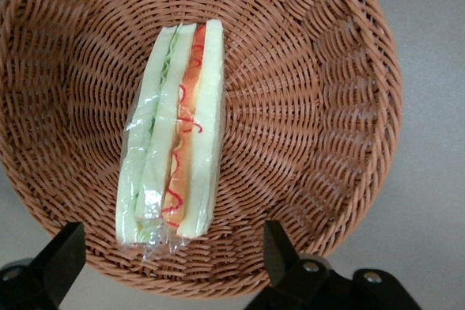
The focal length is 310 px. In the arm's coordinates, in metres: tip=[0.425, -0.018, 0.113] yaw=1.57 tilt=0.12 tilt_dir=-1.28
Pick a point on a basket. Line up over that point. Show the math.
Basket: pixel (315, 88)
Spot straight below the gripper: (191, 222)
Error right in the picture ≈ 0.081 m
Error up in the picture ≈ 0.062 m
Picture right, in the arm's axes = (cos(yaw), sin(yaw)) = (cos(1.57), sin(1.57)) = (0.001, 1.000)
Picture up, in the arm's axes = (-sin(yaw), cos(yaw)) = (-1.000, 0.001)
Move = error right · picture right + error up · picture up = 0.081 · (0.001, 1.000) + 0.062 · (-1.000, 0.001) = (-0.062, 0.081) m
New position = tip + move = (0.425, -0.018) + (-0.062, 0.081) = (0.363, 0.063) m
Length of the move = √((-0.062)² + 0.081²) = 0.102 m
Lined up already (within 0.02 m)? 0.102 ≥ 0.02, so no
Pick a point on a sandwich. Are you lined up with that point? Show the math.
Sandwich: pixel (174, 160)
Spot straight below the gripper: (191, 222)
Error right in the picture ≈ -0.010 m
Error up in the picture ≈ 0.031 m
Picture right, in the arm's axes = (cos(yaw), sin(yaw)) = (cos(1.57), sin(1.57)) = (0.001, 1.000)
Picture up, in the arm's axes = (-sin(yaw), cos(yaw)) = (-1.000, 0.001)
Move = error right · picture right + error up · picture up = -0.010 · (0.001, 1.000) + 0.031 · (-1.000, 0.001) = (-0.031, -0.010) m
New position = tip + move = (0.425, -0.018) + (-0.031, -0.010) = (0.394, -0.028) m
Length of the move = √((-0.031)² + (-0.010)²) = 0.033 m
Lined up (within 0.02 m)? 0.033 ≥ 0.02, so no
